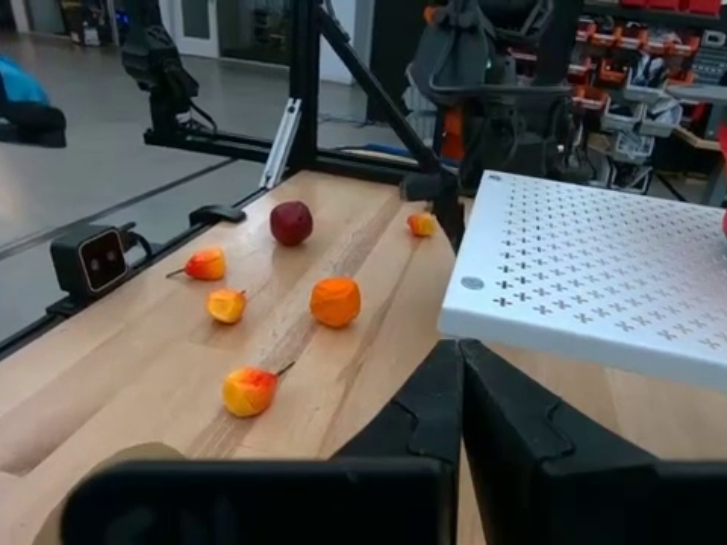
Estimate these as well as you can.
**right or left: gripper position relative to the dark-red ball in the photo?**
right

**Would a 100 centimetres advance along the gripper axis move the fingertips beyond the level of the dark-red ball?**
yes

**To move the small orange fruit at pixel 336,300 onto the spot where the dark-red ball at pixel 293,224 is, which way and how far in camera left/right, up/down and forward/back?**
left 6.7 centimetres, up 7.5 centimetres, forward 13.3 centimetres

